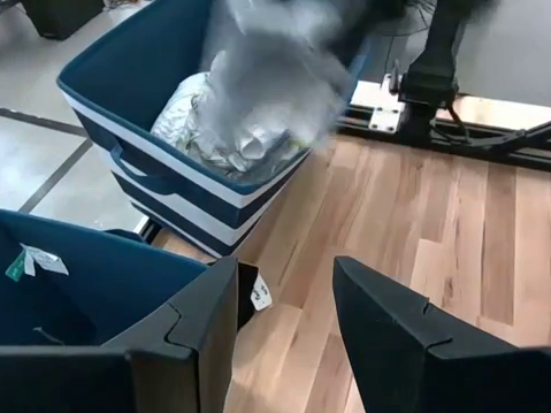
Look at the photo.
The small tag at (261, 299) lies ahead of the gripper tips, along the gripper axis, by 36.5 cm.
With respect to the gripper tips, the lateral displacement of the small tag at (261, 299) is 0.3 cm left.
In the gripper frame, the vertical correction needed to align with the small tag at (261, 299) is 24.8 cm down.
